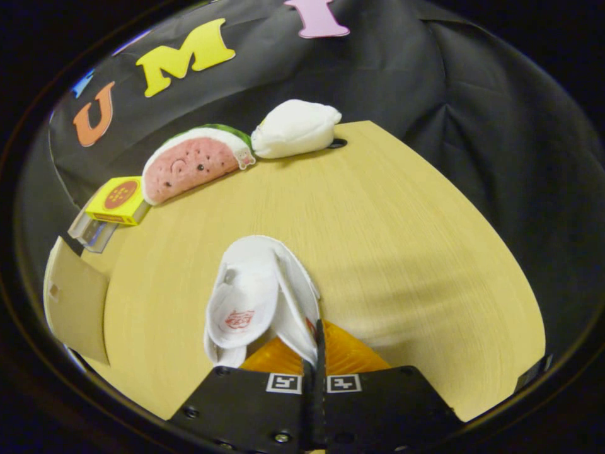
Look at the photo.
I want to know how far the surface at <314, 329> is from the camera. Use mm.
124 mm.
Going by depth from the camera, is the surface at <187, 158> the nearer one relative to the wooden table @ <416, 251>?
No.
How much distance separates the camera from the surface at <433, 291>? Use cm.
15.2 cm.
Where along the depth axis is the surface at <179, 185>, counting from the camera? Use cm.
37.6 cm.
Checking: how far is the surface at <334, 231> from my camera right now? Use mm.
229 mm.
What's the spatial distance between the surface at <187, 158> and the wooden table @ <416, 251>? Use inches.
17.2 in.
